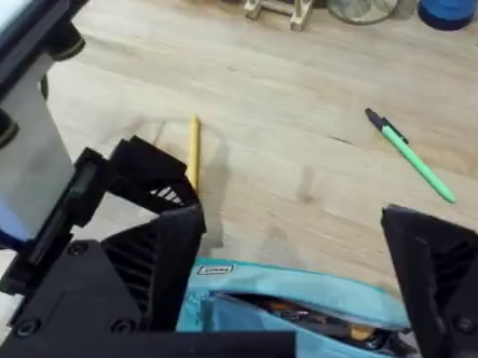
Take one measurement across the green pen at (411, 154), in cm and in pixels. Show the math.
Real size: about 14.6 cm
Edge pixels: (367, 108), (454, 200)
Size in the image = sqrt((454 - 367)^2 + (200 - 108)^2) = 127 px
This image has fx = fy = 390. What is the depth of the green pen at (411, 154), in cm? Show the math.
Distance = focal length * real size / size in the image = 390 * 14.6 / 127 = 44.8 cm
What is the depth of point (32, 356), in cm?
9.9
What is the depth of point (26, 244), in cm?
24.8
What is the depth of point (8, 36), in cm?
18.5
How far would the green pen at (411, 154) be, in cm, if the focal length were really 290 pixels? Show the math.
Distance = focal length * real size / size in the image = 290 * 14.6 / 127 = 33.3 cm
